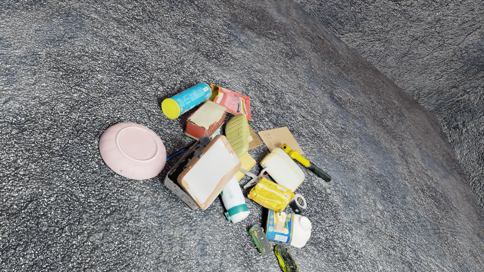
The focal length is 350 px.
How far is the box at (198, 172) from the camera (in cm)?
95.6
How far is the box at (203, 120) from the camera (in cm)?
119.1
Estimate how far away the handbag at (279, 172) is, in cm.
126.6
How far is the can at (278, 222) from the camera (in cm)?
110.6
